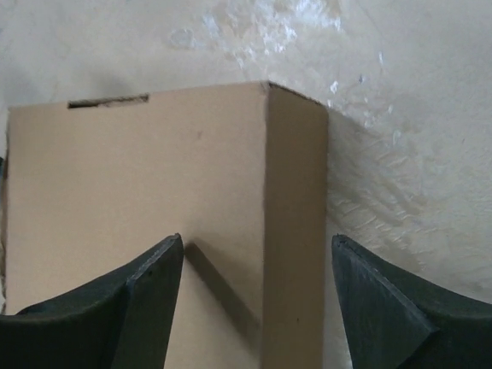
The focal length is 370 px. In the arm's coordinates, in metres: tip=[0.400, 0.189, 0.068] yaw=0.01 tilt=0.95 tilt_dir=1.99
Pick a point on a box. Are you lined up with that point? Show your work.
Box: at (196, 161)
Spot straight below the gripper: (257, 234)
Gap right in the image ~ -0.024 m
Gap up in the image ~ 0.029 m
Image right, in the arm's axes = (cos(yaw), sin(yaw)) = (cos(0.01), sin(0.01)) = (1.000, 0.010)
Image up, in the arm's axes = (-sin(yaw), cos(yaw)) = (-0.010, 1.000)
Move = gap right * image right + gap up * image up = -0.024 * (1.000, 0.010) + 0.029 * (-0.010, 1.000) = (-0.024, 0.029) m
Target = tip + move = (0.400, 0.189) + (-0.024, 0.029) = (0.376, 0.218) m
Distance to move = sqrt((-0.024)**2 + 0.029**2) = 0.038 m
Lined up (within 0.02 m)? 0.038 >= 0.02, so no
